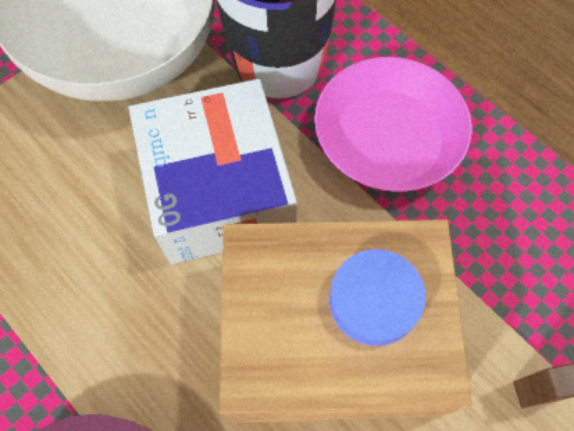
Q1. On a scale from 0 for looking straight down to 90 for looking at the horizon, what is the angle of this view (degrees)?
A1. About 25°.

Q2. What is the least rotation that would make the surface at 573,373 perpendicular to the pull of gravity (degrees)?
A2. About 1°.

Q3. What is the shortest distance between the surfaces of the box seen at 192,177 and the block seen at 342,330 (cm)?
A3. About 0.9 centimeters.

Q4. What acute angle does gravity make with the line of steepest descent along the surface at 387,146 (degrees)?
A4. About 90°.

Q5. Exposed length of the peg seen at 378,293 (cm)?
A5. About 1.3 centimeters.

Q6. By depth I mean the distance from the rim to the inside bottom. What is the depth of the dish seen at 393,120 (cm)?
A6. About 1.9 centimeters.

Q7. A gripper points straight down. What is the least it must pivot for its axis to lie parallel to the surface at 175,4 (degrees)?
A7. About 57°.

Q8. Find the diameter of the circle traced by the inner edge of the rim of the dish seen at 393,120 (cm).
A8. About 10.4 centimeters.

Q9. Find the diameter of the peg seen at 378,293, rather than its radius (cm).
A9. About 4.8 centimeters.

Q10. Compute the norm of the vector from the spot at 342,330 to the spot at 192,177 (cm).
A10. About 12.9 centimeters.

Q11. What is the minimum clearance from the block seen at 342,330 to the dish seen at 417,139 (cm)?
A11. About 3.8 centimeters.

